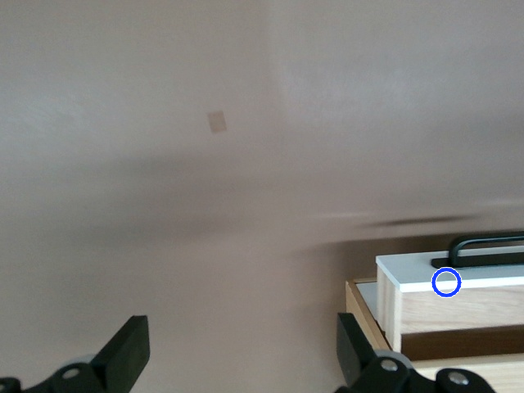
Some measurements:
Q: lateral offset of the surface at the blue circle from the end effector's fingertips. Right: 20.2 centimeters.
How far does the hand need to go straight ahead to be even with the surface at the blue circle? 16.6 centimeters.
